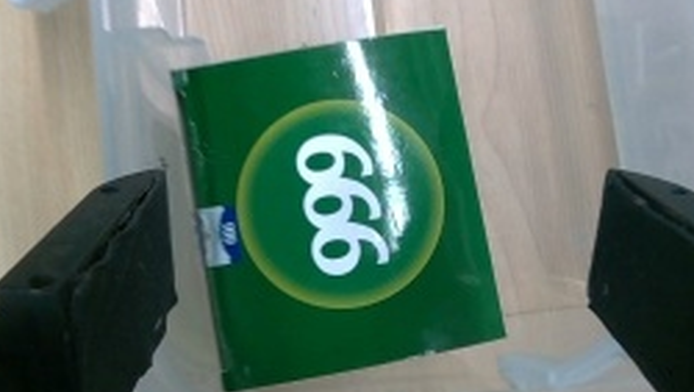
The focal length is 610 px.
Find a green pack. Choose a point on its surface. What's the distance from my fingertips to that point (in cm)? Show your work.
Where the fingertips would meet: at (377, 201), depth ≈ 11.2 cm
Green pack: at (328, 148), depth ≈ 16.0 cm
Forward = object depth − fingertip depth = 16.0 − 11.2 = 4.8 cm
Right of the fingertips ≈ -0.9 cm
Down from the fingertips ≈ -1.1 cm
Straight-line distance = √(forward² + right² + down²) = √(4.8² + (-0.9)² + (-1.1)²) = 5.0 cm
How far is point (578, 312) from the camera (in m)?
0.240
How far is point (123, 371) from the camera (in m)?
0.080
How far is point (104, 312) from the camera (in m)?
0.074
